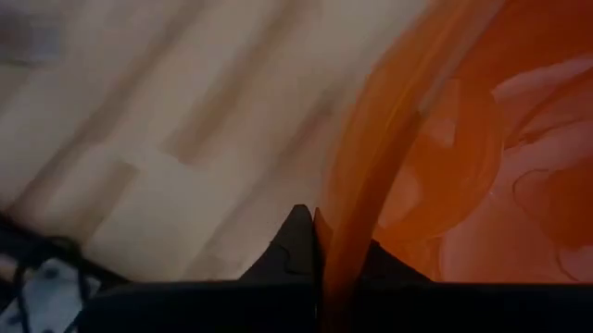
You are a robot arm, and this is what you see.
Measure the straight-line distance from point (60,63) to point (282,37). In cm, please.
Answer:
Around 18.8 centimeters.
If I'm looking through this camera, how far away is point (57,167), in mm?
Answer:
It's 260 millimeters away.
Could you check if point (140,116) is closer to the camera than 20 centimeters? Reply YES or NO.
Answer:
NO
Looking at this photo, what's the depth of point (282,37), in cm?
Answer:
It's roughly 28.1 centimeters from the lens.
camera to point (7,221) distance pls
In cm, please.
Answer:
Estimated at 25.9 centimeters.
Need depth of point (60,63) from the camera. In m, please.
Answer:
About 0.245 meters.
